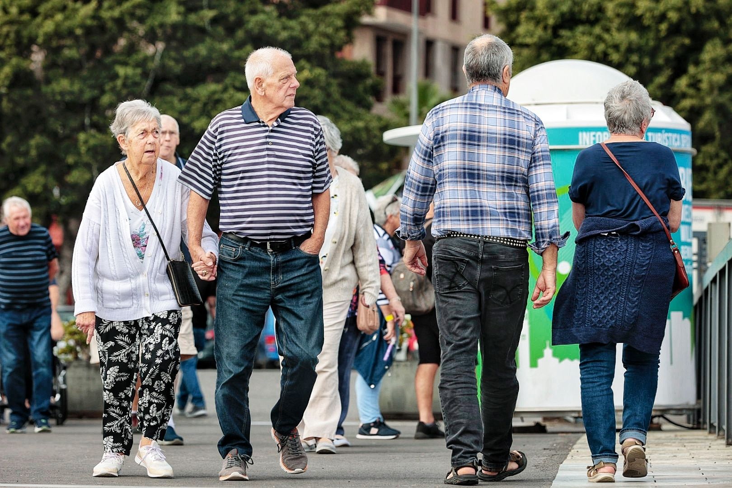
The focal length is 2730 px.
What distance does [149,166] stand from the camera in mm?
13437

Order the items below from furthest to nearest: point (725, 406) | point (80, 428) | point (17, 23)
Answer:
1. point (17, 23)
2. point (80, 428)
3. point (725, 406)

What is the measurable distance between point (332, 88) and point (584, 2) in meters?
7.53

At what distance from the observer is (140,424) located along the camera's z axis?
44.0 ft

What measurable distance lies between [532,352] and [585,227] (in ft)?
21.9

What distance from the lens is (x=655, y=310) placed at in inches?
493

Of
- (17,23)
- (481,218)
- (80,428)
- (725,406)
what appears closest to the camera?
(481,218)

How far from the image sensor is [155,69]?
71.1 metres

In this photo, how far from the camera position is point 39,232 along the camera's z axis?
74.3ft

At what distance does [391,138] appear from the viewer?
74.0 feet

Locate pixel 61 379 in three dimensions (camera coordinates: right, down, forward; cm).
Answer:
(-268, 120, 2403)

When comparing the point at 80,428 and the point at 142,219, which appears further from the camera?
the point at 80,428

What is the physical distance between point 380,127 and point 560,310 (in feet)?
212

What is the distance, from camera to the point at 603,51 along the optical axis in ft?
242

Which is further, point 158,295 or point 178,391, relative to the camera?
point 178,391

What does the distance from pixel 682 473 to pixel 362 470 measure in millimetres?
2002

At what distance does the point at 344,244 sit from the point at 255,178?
394 centimetres

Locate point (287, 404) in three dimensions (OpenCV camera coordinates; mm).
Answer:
(-375, 763, 12961)

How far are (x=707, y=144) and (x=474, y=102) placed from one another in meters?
59.9

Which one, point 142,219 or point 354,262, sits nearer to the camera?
point 142,219

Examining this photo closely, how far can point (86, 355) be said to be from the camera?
2553cm

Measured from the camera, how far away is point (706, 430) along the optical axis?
1931 cm

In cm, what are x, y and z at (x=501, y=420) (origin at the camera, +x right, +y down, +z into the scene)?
(61, 80, 1234)
